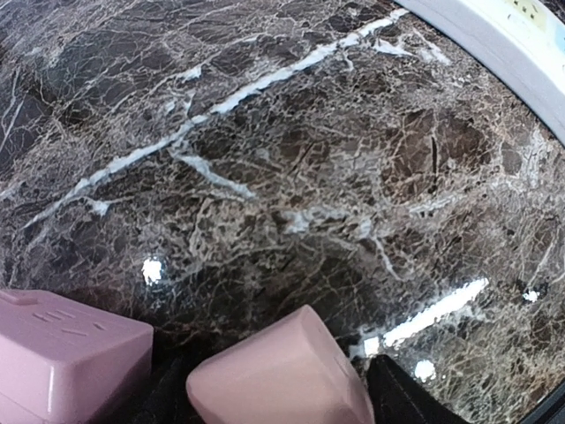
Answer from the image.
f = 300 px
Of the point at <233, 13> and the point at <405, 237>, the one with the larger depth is the point at <233, 13>.
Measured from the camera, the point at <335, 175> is 5 inches away.
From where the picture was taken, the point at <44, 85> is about 5 inches away.
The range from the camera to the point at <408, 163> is 5 inches.
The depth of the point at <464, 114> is 5 inches.
